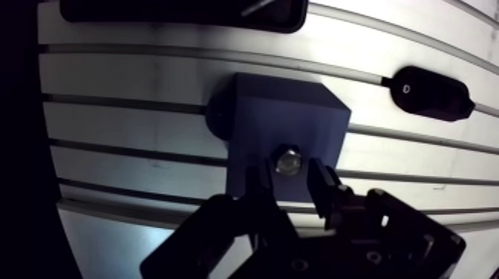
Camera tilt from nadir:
26 degrees
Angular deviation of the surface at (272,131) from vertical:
84 degrees
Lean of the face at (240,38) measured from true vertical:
90 degrees
